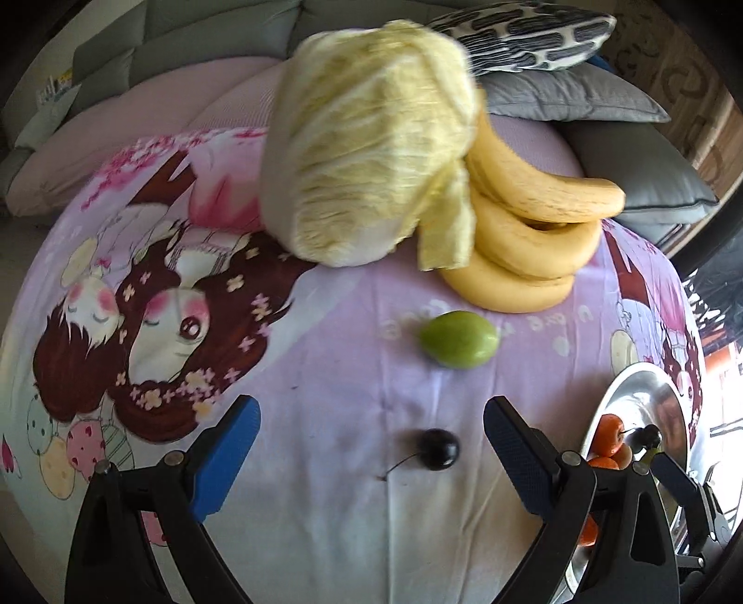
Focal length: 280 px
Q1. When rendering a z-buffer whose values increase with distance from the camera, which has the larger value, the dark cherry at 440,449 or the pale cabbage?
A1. the dark cherry

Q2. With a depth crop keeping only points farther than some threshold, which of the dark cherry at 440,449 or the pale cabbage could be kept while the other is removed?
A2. the dark cherry

